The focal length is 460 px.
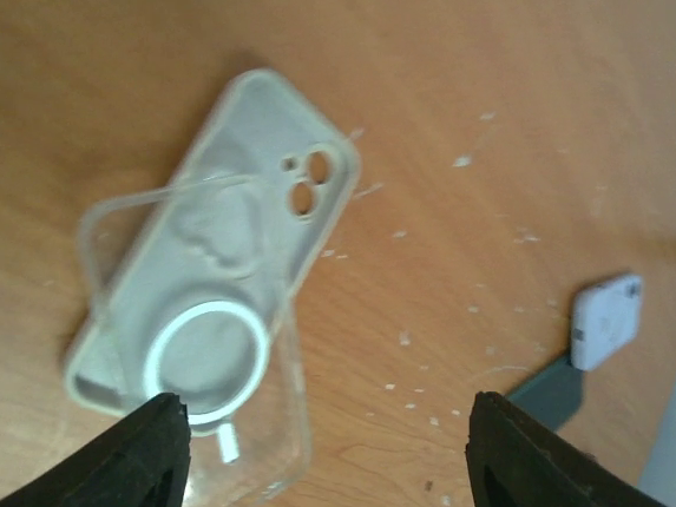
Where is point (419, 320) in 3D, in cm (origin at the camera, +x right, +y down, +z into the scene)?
(5.3, 4.3, 30.2)

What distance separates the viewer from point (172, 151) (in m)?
0.181

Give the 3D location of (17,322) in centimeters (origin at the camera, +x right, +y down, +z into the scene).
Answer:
(-11.3, 2.4, 15.7)

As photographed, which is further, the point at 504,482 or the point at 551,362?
the point at 551,362

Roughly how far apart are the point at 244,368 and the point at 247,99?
122 mm

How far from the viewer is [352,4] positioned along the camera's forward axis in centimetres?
22.5

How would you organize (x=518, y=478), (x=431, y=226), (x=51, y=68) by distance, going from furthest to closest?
(x=431, y=226)
(x=51, y=68)
(x=518, y=478)

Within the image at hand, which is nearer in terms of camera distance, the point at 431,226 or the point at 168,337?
the point at 168,337

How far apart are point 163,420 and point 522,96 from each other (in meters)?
0.333

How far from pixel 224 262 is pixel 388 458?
0.613 ft

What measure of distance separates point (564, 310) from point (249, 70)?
375 mm

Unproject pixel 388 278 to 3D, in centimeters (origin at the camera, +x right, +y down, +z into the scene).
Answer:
(3.0, 1.5, 27.6)

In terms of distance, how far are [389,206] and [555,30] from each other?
8.21 inches

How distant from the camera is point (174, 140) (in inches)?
7.12

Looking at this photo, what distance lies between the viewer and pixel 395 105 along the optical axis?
25.5cm

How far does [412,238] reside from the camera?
0.284m

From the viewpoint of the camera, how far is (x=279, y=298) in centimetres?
22.4

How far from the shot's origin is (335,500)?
28.1cm

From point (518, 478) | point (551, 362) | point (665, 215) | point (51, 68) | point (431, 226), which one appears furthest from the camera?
point (665, 215)

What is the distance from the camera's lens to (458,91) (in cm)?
28.7

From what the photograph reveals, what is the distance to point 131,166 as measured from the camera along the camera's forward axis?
172 millimetres

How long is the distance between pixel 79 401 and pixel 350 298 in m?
0.142

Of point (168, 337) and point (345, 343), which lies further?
point (345, 343)
